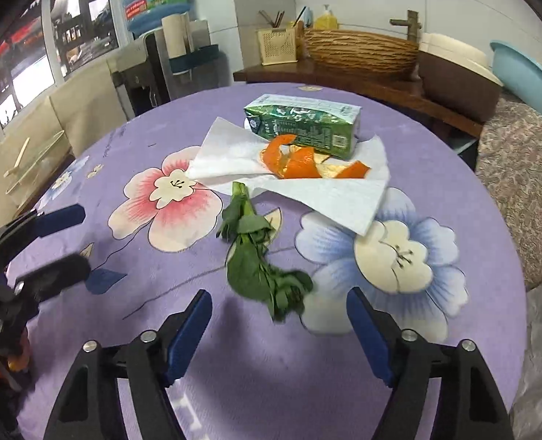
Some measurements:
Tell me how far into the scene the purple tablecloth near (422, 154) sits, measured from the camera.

9 inches

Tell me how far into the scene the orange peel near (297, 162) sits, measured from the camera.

7 inches

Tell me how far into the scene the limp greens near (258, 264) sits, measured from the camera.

5 inches

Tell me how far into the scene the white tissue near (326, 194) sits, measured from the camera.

6 inches

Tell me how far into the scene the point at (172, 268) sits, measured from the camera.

6 inches

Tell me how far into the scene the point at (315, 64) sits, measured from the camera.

25 inches

